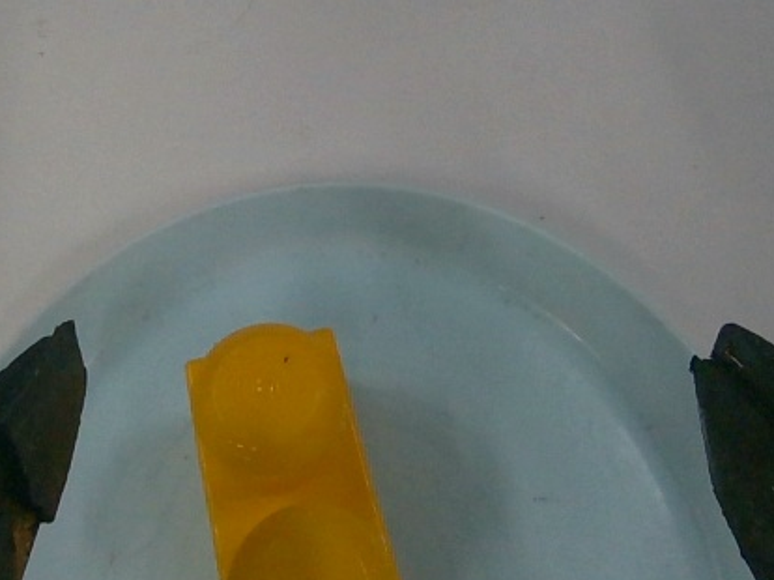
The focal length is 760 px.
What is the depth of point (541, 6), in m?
0.258
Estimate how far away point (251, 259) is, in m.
0.196
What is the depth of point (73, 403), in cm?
10.0
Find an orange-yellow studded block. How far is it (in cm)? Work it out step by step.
Position in the image: (290, 476)
Edge pixels: (205, 497), (369, 469)
Span in the image = sqrt((369 - 205)^2 + (497 - 469)^2) = 166 px
Real span ≈ 2.9 cm
Depth = focal length * real span / span in the image = 760 * 2.9 / 166 = 13.3 cm
